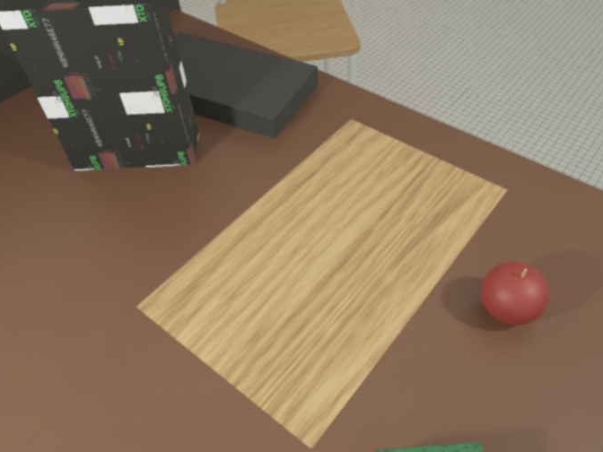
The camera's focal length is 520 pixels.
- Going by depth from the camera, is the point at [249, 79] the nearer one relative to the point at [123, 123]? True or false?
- False
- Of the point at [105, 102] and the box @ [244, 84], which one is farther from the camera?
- The box @ [244, 84]
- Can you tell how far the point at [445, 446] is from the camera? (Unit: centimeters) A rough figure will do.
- Roughly 42 centimetres
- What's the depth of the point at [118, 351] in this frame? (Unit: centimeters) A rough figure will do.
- Roughly 53 centimetres
